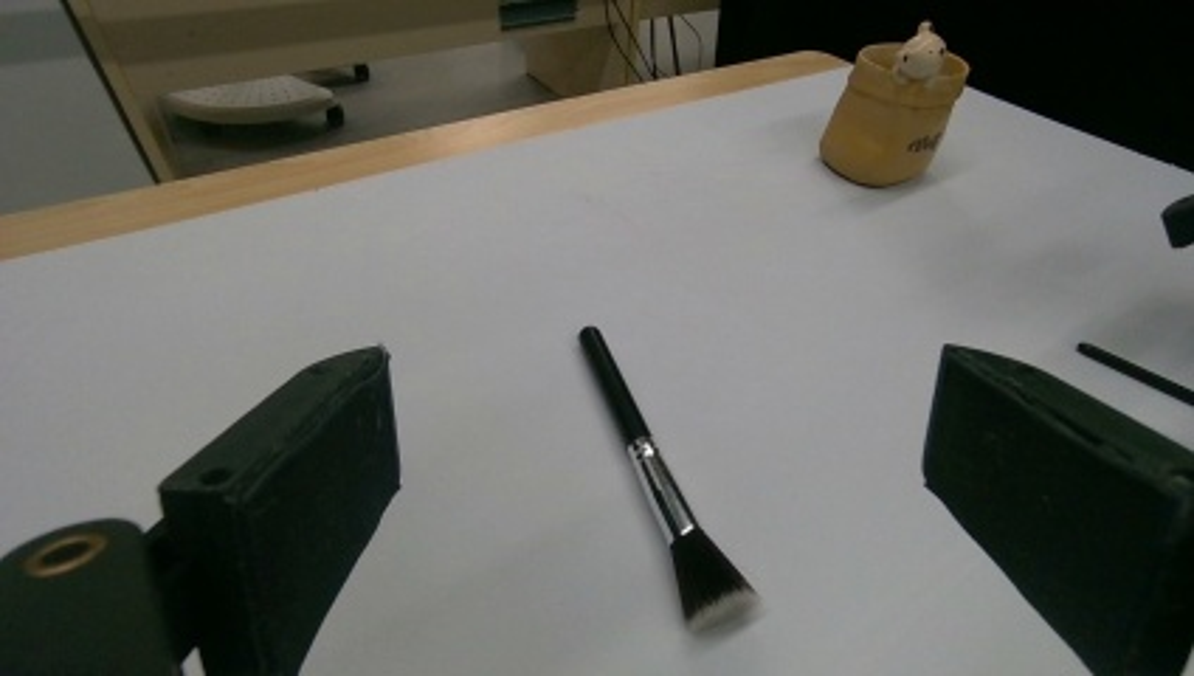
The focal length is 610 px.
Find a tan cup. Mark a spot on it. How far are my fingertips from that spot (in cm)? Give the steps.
Where the fingertips would meet: pixel (650, 377), depth ≈ 11.4 cm
Tan cup: pixel (885, 130), depth ≈ 41.3 cm
Forward = object depth - fingertip depth = 41.3 - 11.4 = 29.9 cm
Right of the fingertips ≈ 18.6 cm
Down from the fingertips ≈ -14.8 cm
Total distance = sqrt(forward^2 + right^2 + down^2) = sqrt(29.9^2 + 18.6^2 + (-14.8)^2) = 38.2 cm
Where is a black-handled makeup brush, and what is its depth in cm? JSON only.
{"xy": [719, 598], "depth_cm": 20.7}
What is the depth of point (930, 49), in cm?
37.0
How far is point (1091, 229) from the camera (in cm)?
41.0
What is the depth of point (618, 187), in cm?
42.2
